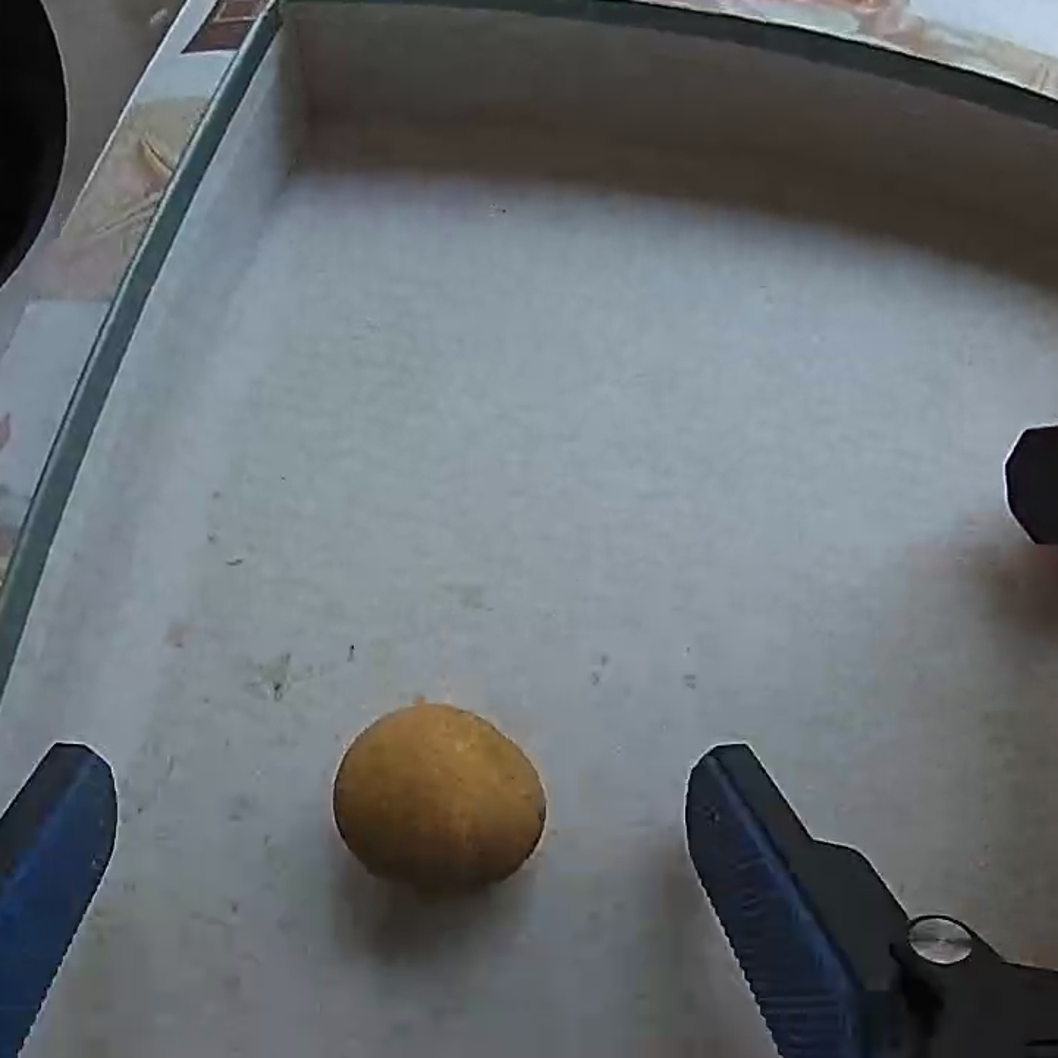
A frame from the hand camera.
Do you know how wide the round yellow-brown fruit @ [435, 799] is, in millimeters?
about 30 millimeters

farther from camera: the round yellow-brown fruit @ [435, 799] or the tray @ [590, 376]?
the tray

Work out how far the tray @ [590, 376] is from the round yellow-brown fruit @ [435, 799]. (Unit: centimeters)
about 8.1 centimeters

